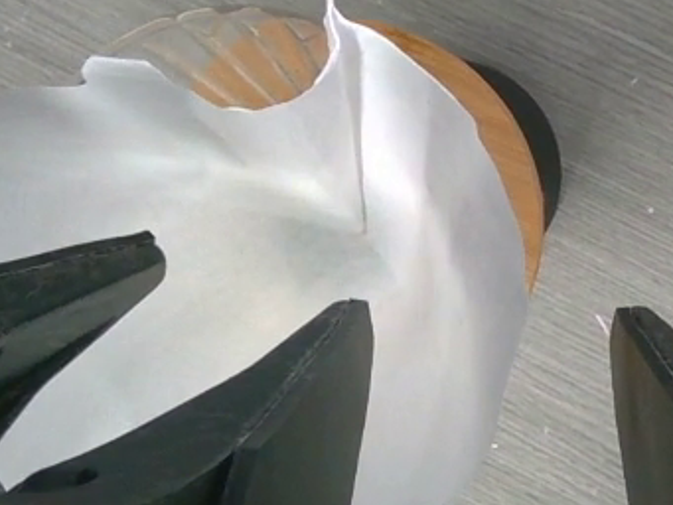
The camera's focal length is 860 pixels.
Input: Please estimate how far the spot at 135,490 lies from the spot at 139,144. In cm, please. Digits only.
Output: 9.8
Input: Distance of the spot at 539,360 relative to the spot at 573,117 (cm)? Digits only.
Output: 10.1
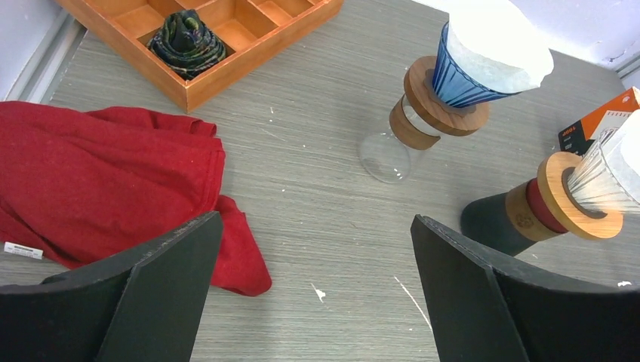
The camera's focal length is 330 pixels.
Input: Please estimate how far the spot at 163,286 lies from the spot at 66,53. In cm, please. Digits only.
Output: 44.2
Input: Distance of the spot at 603,114 relative to the spot at 321,257 (cm)? Digits only.
Output: 55.2
